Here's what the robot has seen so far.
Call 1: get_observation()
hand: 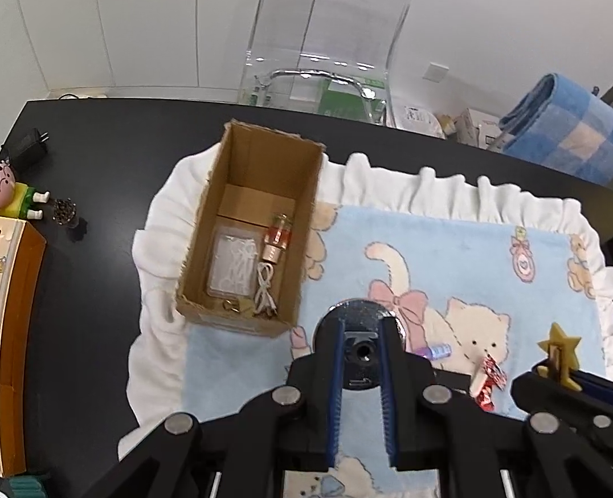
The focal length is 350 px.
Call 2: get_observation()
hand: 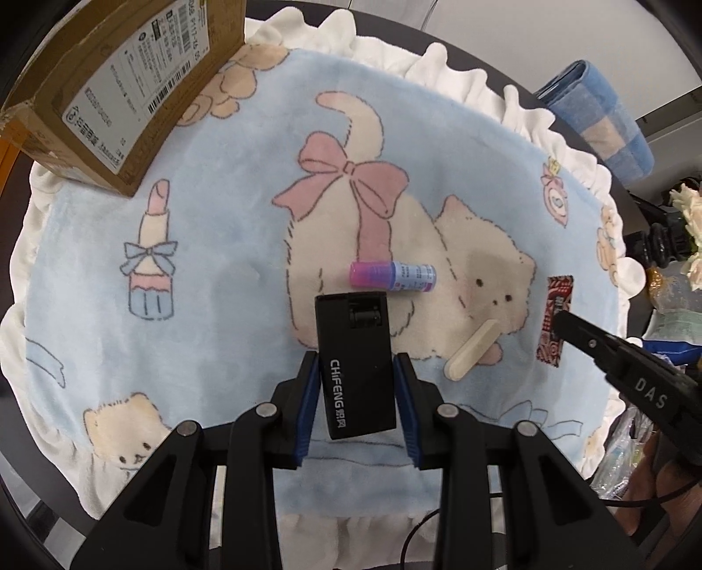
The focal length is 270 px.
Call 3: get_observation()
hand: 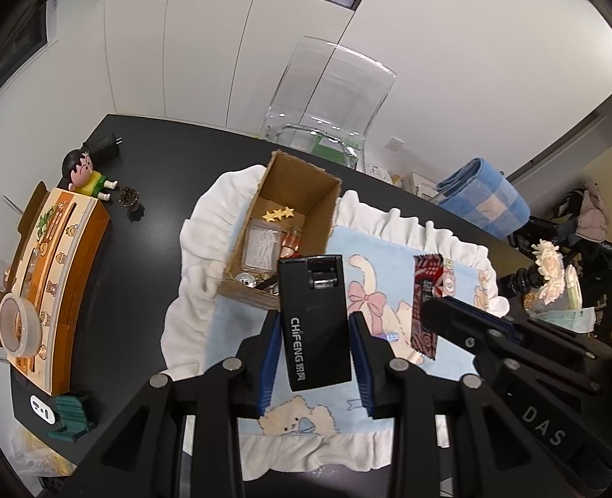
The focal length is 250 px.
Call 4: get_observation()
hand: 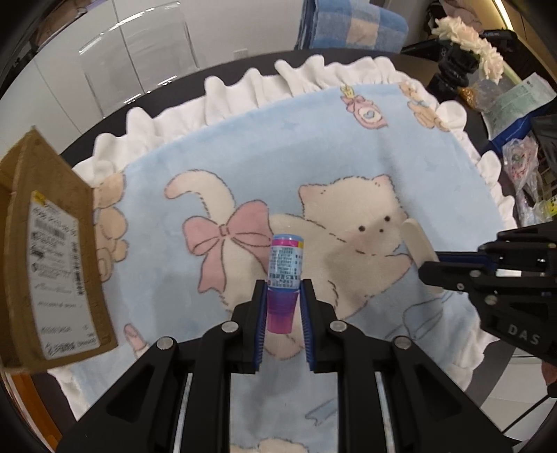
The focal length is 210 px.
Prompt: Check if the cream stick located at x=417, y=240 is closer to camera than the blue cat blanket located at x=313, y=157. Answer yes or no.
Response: Yes

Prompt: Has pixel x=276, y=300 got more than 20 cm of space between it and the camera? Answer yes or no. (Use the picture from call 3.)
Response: Yes

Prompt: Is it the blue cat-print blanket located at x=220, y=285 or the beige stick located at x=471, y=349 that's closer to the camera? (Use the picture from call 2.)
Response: blue cat-print blanket

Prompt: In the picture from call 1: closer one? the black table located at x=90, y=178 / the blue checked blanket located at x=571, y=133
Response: black table

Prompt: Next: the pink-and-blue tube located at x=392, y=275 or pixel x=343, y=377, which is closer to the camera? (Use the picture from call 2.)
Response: pixel x=343, y=377

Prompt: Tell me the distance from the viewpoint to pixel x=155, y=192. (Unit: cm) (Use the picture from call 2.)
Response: 14.3

